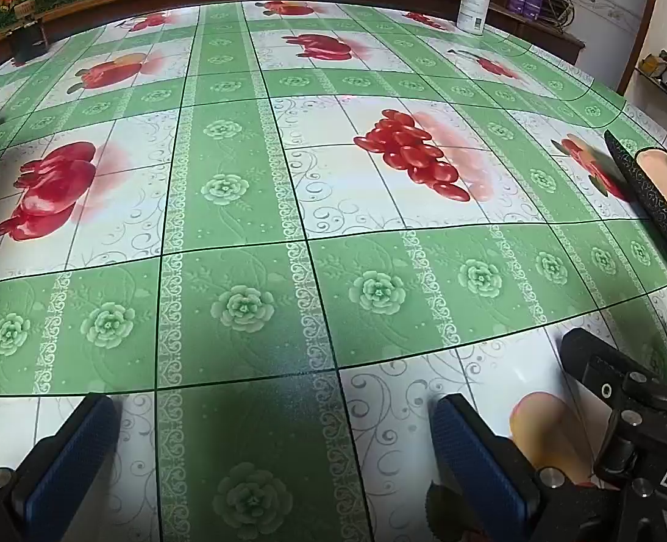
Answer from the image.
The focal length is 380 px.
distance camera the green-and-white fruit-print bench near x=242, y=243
~15.1 cm
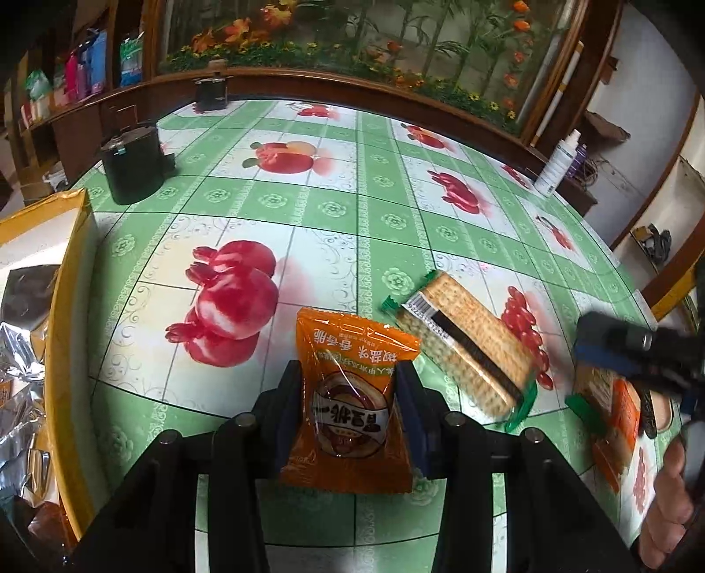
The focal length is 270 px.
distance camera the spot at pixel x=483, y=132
~95.9 cm
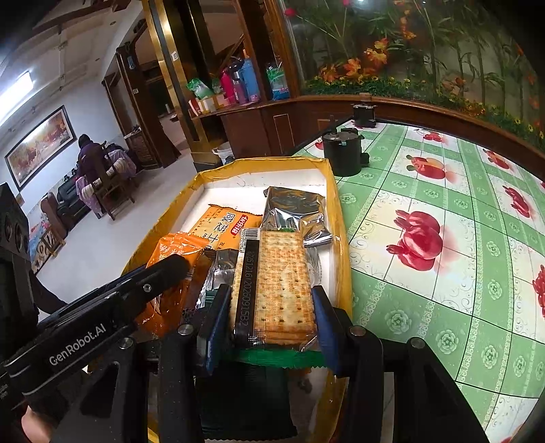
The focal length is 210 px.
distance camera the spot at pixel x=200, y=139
~188.3 cm
